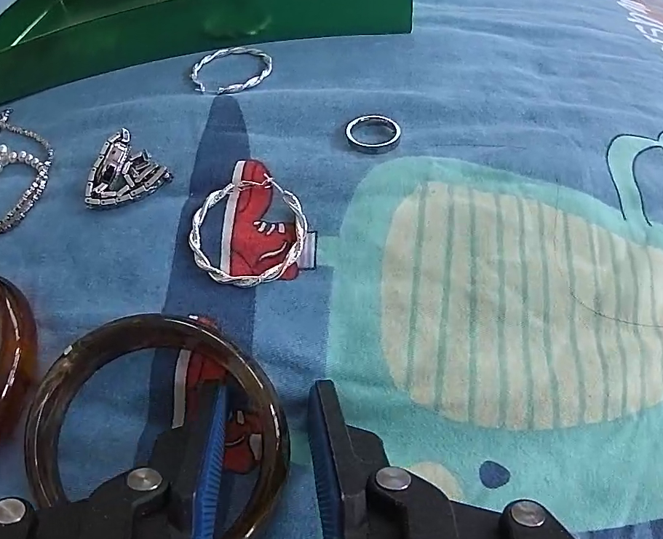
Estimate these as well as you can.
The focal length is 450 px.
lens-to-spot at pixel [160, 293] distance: 5.3 inches
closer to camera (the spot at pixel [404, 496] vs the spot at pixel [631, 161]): The spot at pixel [404, 496]
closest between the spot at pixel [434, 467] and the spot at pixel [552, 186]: The spot at pixel [434, 467]
